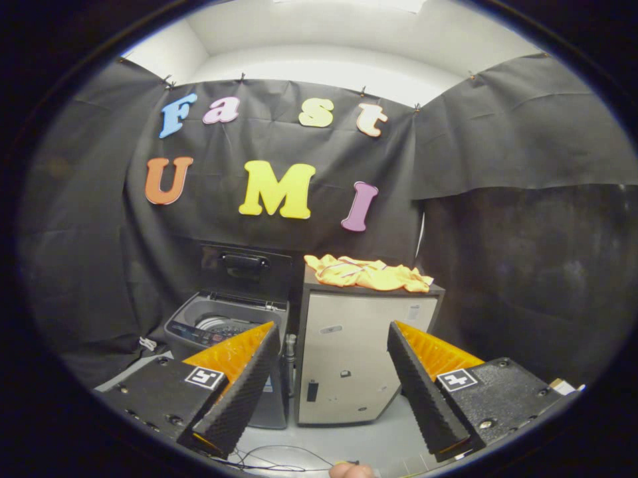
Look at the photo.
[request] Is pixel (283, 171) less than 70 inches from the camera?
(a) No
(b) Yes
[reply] (b) Yes
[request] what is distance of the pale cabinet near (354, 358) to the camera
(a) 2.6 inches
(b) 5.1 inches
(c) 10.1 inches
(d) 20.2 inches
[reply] (d) 20.2 inches
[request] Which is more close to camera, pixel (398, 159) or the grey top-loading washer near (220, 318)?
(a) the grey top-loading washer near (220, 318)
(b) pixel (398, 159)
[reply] (a) the grey top-loading washer near (220, 318)
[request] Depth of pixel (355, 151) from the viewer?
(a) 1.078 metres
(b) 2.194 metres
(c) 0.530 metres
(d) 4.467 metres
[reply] (a) 1.078 metres
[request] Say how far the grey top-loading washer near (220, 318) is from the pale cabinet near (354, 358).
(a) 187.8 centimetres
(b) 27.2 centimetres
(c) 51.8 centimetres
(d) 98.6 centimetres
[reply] (c) 51.8 centimetres
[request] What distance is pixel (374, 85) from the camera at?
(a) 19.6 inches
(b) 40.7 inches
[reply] (b) 40.7 inches
